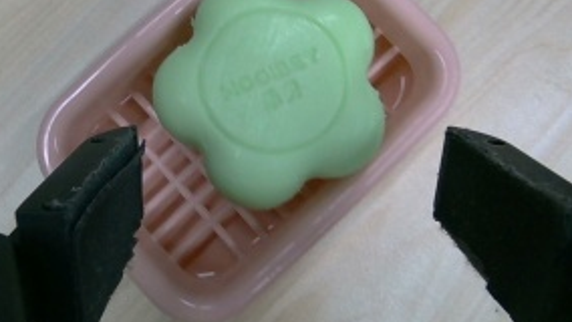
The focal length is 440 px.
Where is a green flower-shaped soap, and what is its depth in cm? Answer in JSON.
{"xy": [274, 91], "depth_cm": 11.4}
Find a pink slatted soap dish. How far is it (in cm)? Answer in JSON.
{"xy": [97, 121], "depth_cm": 14.3}
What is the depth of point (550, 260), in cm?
6.8
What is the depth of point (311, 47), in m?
0.12
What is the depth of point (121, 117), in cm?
14.7
